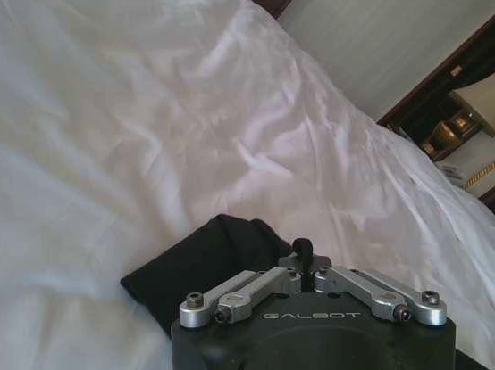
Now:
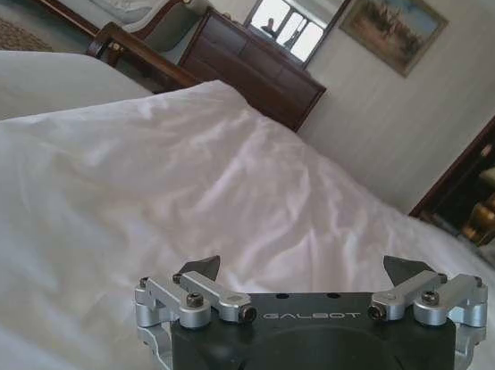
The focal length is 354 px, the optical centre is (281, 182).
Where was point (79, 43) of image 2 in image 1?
out of view
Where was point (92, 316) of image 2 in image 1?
[114, 160]
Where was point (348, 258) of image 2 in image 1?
[341, 149]
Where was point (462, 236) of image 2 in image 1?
[422, 151]
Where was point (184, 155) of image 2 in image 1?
[177, 13]
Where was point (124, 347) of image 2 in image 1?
[154, 196]
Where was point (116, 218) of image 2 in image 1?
[118, 62]
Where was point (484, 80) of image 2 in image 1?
out of view
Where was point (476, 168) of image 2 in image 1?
[444, 87]
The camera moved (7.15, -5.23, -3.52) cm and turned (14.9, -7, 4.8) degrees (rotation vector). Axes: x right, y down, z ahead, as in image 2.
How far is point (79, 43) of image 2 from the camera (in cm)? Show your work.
Match in image 1: out of view, so can't triangulate
Depth ≈ 291.0 cm
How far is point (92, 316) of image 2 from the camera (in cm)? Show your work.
Match in image 1: (114, 160)
Lens distortion: small
Without the rotation = (114, 160) rotated by (-14.9, 7, -4.8) degrees = (164, 264)
Shift in x = 164 - 92 = 72 px
Pixels from centre = 164 - 281 = -117 px
Depth = (focal length · move right - pixels from centre · move ahead) / shift = (354 · 7.15 - (-117) · (-3.52)) / 72 = (2531.1 - 411.84) / 72 = 2119.26 / 72 = 29.4 cm
